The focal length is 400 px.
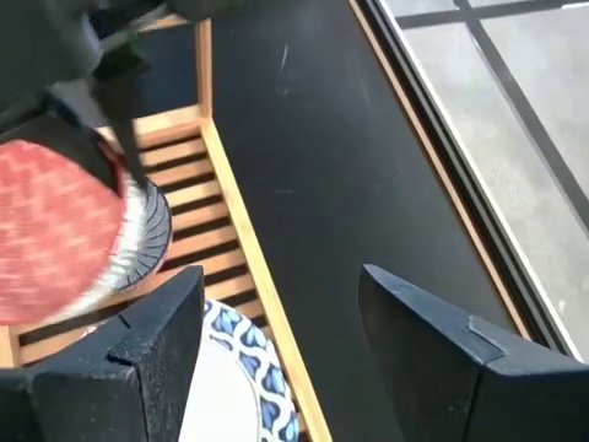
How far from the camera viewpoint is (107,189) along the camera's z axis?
0.628ft

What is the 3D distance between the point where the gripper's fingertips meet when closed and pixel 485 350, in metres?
0.053

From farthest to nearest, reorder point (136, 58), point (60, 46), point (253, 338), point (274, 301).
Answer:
point (274, 301) → point (253, 338) → point (136, 58) → point (60, 46)

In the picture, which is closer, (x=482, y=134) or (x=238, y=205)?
(x=238, y=205)

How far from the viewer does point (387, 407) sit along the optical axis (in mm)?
384

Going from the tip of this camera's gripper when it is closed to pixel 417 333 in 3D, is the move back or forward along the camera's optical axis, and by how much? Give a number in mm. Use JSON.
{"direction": "back", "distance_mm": 31}

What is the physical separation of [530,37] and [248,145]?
5.855 feet

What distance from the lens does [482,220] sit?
18.13 inches

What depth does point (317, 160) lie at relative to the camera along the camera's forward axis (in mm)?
462

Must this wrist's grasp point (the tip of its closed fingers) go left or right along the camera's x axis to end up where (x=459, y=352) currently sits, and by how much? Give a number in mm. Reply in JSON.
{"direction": "right", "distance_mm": 27}

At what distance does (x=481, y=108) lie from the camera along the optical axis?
5.090ft

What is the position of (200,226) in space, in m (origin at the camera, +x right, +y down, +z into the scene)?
(-0.096, 0.006, 0.402)

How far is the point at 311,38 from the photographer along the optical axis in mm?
528

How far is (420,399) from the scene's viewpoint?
79 millimetres

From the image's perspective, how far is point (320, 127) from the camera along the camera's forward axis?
1.570 feet

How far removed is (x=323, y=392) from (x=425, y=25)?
1.686m

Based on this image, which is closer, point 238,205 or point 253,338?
point 253,338

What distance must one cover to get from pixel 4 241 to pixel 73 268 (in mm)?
34

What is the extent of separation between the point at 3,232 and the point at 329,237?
1.016 feet

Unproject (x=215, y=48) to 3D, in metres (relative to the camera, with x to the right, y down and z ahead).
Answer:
(-0.100, -0.217, 0.494)

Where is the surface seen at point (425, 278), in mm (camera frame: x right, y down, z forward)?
(136, 60, 436)

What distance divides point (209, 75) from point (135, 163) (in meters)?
0.218

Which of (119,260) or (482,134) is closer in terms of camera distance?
(119,260)

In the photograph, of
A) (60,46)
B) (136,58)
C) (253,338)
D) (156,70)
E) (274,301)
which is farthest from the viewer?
(156,70)

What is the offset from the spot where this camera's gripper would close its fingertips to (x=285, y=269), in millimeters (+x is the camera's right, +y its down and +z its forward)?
(-10, 31, 299)

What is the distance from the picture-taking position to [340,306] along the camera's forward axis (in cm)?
40.8

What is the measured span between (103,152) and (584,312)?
5.018 ft
